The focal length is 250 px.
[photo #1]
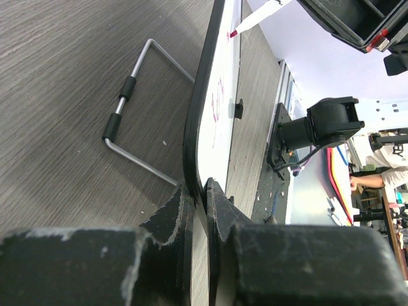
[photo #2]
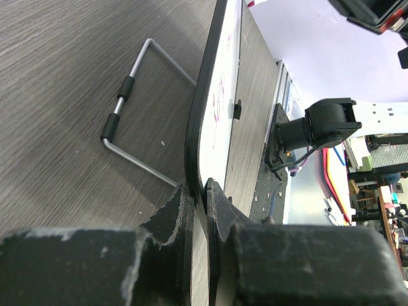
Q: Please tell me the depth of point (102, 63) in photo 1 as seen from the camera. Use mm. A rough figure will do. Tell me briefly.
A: Close to 233 mm.
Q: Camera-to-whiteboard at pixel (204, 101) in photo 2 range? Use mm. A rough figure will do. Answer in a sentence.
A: I'd say 109 mm.
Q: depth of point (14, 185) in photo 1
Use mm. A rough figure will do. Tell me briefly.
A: About 159 mm from the camera.
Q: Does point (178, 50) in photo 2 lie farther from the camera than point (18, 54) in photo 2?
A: yes
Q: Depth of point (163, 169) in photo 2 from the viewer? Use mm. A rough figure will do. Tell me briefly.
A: Roughly 265 mm from the viewpoint.
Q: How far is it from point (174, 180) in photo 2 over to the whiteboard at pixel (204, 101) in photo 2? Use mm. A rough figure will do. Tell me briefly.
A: Roughly 176 mm.
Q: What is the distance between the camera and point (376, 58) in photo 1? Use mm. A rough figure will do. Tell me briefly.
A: Around 662 mm.
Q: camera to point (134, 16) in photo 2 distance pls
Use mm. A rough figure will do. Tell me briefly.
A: 286 mm from the camera.
